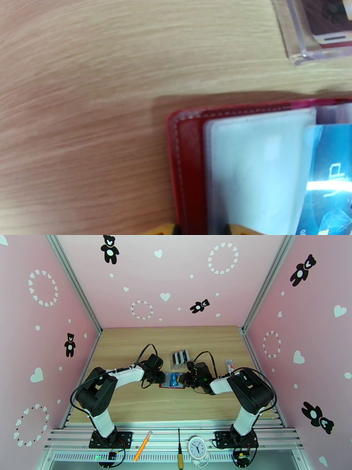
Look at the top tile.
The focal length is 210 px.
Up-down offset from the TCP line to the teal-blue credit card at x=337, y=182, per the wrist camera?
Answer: up 1.3 cm
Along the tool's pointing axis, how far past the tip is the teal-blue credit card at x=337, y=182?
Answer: 1.3 cm
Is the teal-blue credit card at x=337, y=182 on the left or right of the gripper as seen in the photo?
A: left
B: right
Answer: B
